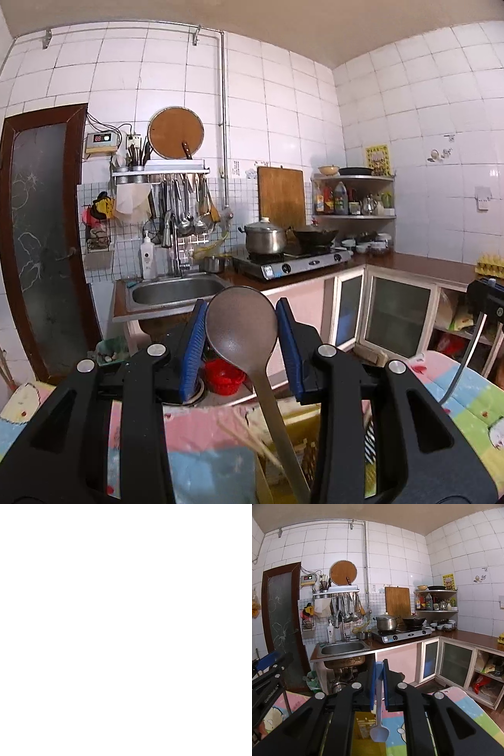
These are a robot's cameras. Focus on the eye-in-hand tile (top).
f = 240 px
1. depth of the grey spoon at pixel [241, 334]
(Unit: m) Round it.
About 0.10 m.
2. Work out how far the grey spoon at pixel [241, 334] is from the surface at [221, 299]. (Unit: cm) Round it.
About 2 cm.
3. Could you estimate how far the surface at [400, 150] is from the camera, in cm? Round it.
About 163 cm.
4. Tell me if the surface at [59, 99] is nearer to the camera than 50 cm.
No.
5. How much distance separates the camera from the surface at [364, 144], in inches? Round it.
About 77 in.
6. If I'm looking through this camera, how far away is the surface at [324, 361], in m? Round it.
About 0.07 m.
